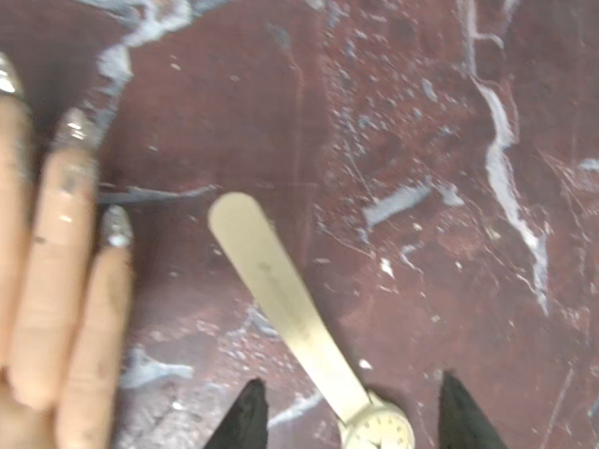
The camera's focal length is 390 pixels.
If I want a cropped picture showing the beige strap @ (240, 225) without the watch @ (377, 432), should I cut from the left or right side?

Right.

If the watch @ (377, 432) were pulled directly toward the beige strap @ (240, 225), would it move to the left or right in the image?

Left.

